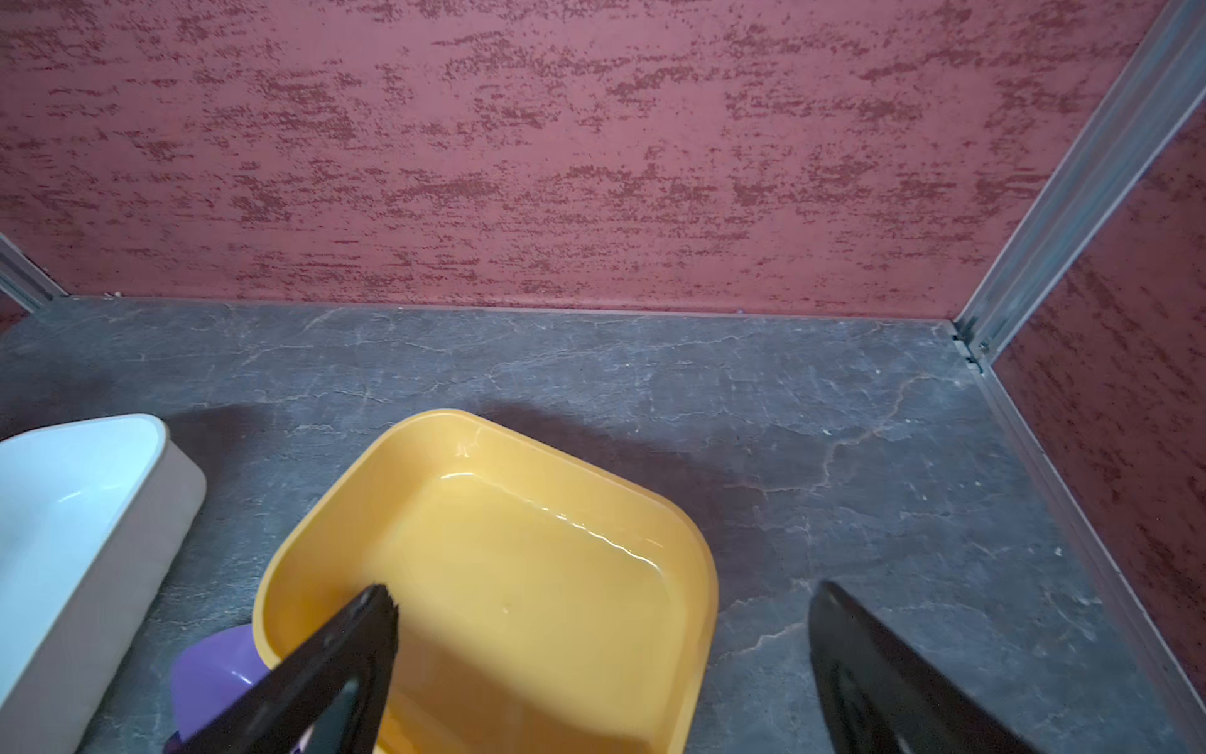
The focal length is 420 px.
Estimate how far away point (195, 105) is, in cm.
40.2
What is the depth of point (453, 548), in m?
0.314
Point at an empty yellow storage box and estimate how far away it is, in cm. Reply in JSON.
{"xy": [521, 573], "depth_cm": 29.7}
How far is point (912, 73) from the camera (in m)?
0.315
